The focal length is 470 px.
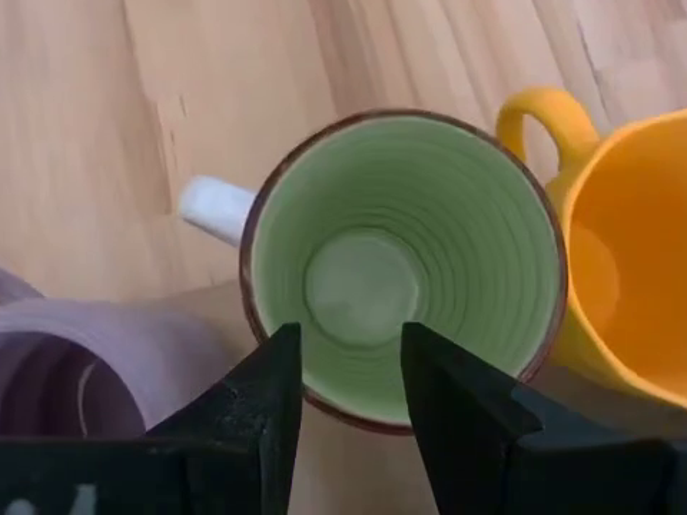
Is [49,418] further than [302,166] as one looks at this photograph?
Yes

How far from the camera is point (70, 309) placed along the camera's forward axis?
12.1 centimetres

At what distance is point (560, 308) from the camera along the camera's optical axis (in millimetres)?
128

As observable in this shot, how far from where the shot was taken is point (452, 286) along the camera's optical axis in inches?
6.62

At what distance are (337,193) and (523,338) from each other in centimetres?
7.2

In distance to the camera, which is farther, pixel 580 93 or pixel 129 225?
pixel 580 93

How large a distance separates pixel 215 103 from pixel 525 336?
232 mm

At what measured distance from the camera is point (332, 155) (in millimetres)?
140

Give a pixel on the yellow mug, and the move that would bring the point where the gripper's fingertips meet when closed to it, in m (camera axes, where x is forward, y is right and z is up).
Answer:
(667,265), offset (0.088, 0.129, 0.016)

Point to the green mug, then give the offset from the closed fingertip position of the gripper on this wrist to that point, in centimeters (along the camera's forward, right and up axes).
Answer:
(402,272), offset (7.5, 2.0, 1.4)

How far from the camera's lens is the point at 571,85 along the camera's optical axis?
30.5 cm

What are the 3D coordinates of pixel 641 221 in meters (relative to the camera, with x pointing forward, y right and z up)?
(0.202, 0.125, 0.015)

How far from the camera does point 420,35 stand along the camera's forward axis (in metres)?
0.302

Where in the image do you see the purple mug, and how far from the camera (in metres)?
(32, 364), 0.153 metres

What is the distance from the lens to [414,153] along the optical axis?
14.8cm

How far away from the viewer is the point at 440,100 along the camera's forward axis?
0.970ft

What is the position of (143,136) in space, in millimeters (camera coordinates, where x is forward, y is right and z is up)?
(277, -123, 74)

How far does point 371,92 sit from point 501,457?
0.866 ft

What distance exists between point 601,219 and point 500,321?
0.111 meters

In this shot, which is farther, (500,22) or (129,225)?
(500,22)
